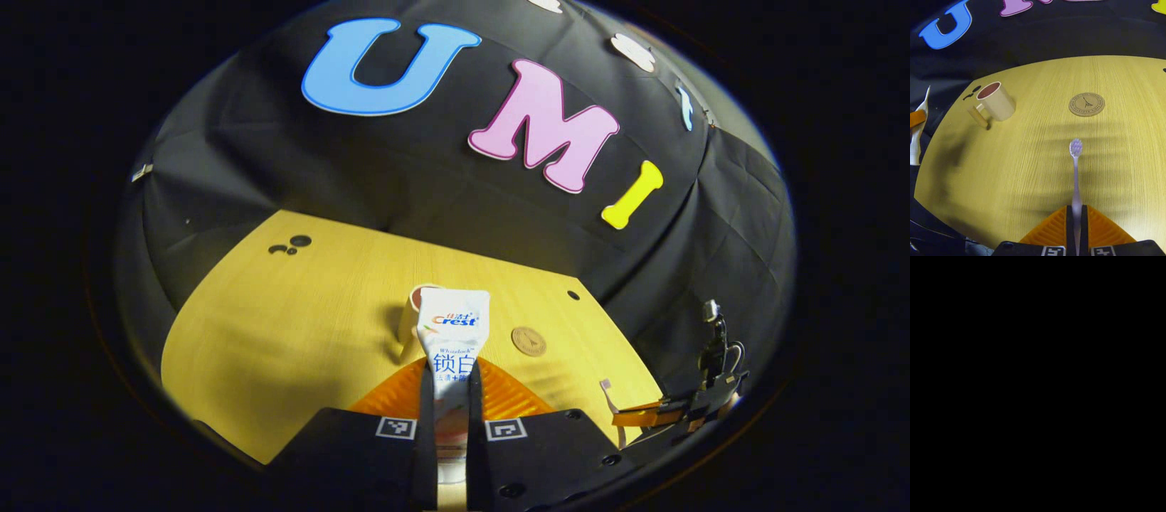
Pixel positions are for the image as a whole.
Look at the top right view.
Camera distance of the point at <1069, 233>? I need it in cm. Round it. 8 centimetres.
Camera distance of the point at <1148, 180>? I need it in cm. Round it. 18 centimetres.
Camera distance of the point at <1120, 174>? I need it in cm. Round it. 20 centimetres.
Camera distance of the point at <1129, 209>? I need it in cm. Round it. 16 centimetres.
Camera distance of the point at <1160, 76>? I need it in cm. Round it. 33 centimetres.
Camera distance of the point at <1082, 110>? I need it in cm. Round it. 33 centimetres.
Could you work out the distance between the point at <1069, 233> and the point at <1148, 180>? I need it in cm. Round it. 19 centimetres.
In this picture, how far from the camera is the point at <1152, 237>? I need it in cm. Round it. 11 centimetres.
